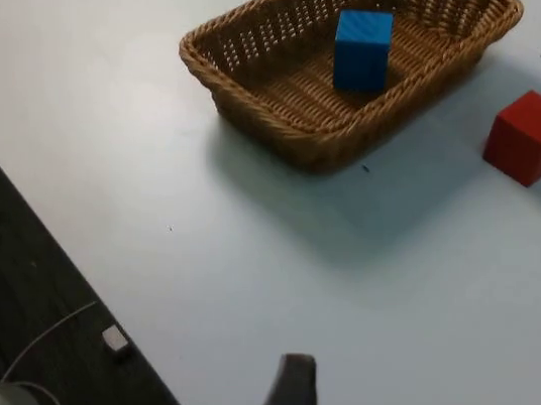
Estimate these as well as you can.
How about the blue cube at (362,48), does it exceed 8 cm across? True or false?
false
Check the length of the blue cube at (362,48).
7.5 cm
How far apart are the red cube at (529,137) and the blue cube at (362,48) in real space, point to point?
16.8 cm
